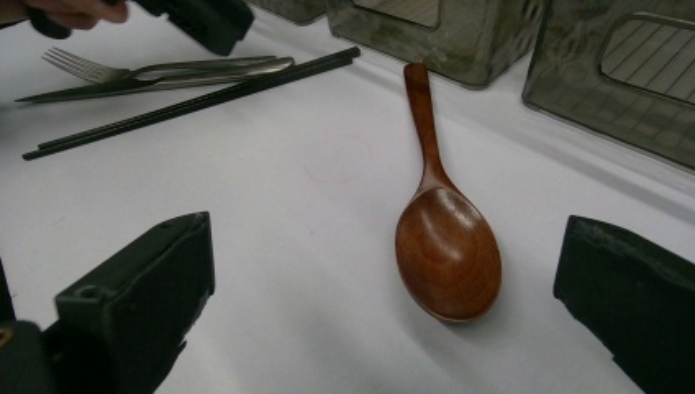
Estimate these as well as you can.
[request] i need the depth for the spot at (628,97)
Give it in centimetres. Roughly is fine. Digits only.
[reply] 17
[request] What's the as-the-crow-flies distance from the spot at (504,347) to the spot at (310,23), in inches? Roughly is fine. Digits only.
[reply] 12
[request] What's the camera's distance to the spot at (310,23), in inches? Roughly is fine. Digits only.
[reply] 13
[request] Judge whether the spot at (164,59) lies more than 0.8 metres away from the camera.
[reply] No.
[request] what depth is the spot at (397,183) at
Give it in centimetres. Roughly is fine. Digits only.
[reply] 18
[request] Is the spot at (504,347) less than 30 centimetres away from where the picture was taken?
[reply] Yes.
